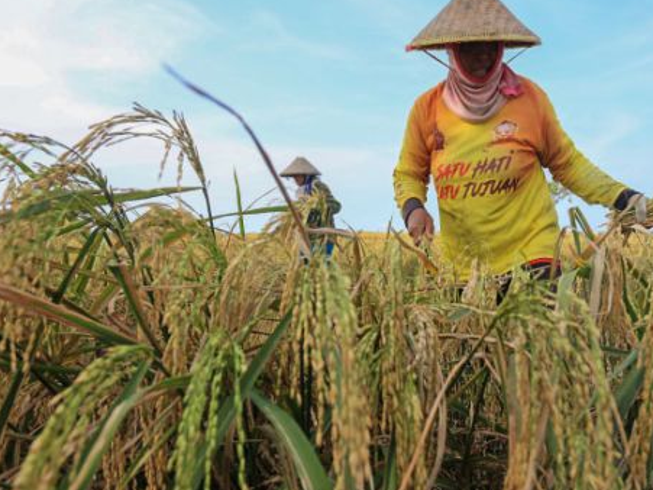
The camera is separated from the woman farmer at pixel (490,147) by 11 feet.
